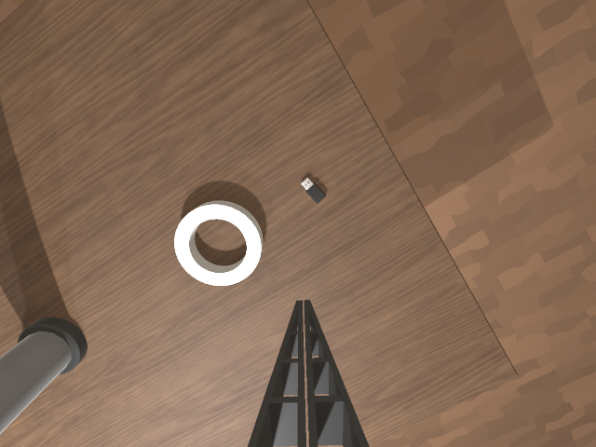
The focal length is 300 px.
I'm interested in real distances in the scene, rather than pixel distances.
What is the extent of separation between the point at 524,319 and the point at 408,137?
0.848m

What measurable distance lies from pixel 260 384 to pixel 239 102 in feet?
1.399

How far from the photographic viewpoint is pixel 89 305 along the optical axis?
0.448 m

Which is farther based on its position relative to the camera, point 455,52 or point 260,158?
point 455,52

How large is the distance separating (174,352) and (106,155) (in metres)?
0.306

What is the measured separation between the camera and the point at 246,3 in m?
0.345

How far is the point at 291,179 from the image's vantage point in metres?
0.401

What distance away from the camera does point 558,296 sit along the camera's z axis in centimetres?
113.3

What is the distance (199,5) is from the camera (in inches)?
13.60

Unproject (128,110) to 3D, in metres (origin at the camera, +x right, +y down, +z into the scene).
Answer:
(-0.211, -0.140, 0.375)

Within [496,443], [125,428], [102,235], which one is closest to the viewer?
[102,235]

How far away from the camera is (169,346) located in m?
0.469

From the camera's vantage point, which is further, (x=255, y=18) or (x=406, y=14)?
(x=406, y=14)

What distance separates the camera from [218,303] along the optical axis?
450 millimetres

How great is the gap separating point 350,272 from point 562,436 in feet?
5.380

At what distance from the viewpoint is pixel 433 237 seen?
16.76 inches

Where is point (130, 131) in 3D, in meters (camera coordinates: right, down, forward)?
(-0.211, -0.116, 0.382)
